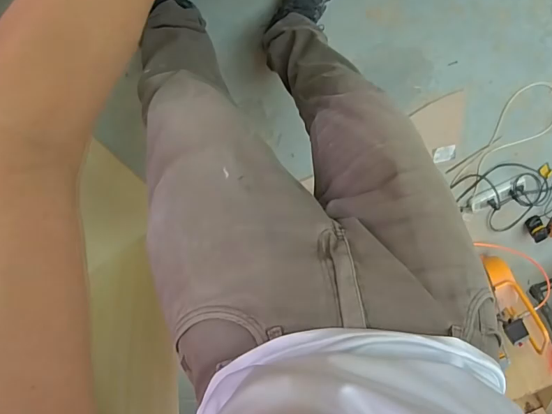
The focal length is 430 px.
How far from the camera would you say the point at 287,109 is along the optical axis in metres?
1.140

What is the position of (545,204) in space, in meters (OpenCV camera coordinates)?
(1.060, -0.034, 1.468)

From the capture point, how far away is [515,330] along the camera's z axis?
1434 millimetres

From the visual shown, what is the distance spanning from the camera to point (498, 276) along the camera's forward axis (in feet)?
4.826

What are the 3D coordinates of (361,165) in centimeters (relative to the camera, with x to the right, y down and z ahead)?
(10.5, -5.2, 52.6)

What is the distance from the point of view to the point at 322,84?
70.6 centimetres

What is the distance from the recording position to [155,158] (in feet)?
1.794

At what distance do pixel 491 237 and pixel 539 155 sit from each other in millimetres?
423

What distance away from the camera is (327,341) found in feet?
1.253

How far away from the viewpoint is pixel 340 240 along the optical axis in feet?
1.495

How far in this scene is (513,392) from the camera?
1372 millimetres

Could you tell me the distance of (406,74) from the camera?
111.1cm

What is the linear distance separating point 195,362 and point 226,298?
7.9cm

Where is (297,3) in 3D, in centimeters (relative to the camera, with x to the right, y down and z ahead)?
(3.3, -44.6, 86.6)
